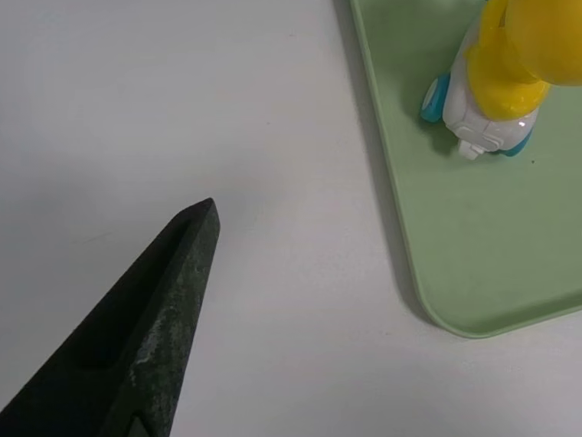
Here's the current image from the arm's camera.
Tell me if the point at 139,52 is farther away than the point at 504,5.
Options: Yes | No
Yes
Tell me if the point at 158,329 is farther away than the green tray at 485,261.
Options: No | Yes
No
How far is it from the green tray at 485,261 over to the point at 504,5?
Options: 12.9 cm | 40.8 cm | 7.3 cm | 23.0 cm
12.9 cm
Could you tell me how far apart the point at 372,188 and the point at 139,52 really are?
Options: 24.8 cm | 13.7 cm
13.7 cm
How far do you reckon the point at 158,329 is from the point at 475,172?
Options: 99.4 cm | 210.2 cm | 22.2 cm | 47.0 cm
22.2 cm
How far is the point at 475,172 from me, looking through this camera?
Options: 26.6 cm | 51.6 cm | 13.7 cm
26.6 cm
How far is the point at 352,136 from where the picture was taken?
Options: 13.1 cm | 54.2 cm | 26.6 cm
26.6 cm
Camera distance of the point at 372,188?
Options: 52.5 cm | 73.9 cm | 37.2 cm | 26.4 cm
26.4 cm
